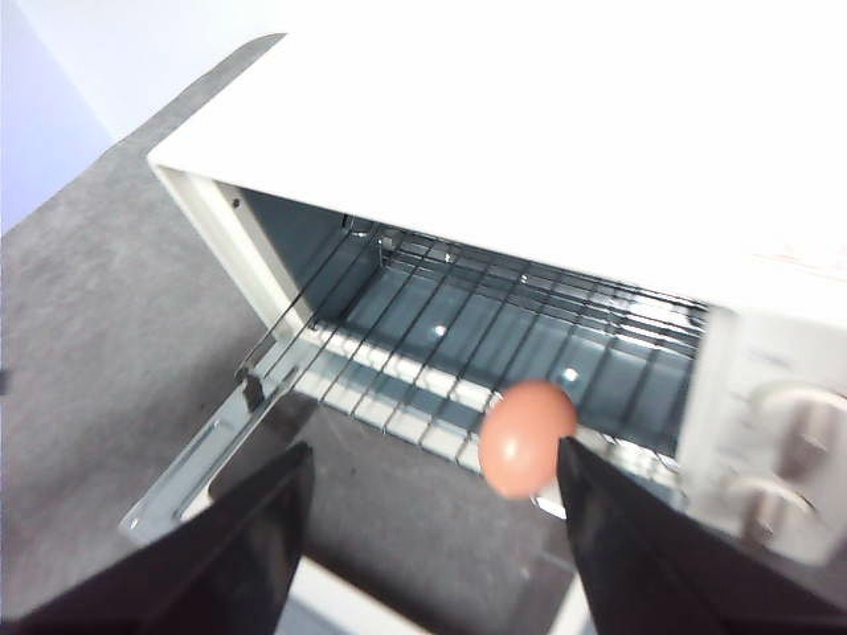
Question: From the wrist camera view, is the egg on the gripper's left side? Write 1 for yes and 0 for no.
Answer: 0

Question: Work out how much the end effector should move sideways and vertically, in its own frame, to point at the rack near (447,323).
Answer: Move the gripper 0.01 m to the right and 0.10 m down.

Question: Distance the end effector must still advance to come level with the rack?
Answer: That'd be 0.31 m.

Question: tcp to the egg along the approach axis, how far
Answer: It's 0.15 m.

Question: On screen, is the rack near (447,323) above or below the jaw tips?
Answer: In the photo, the rack near (447,323) is above the jaw tips.

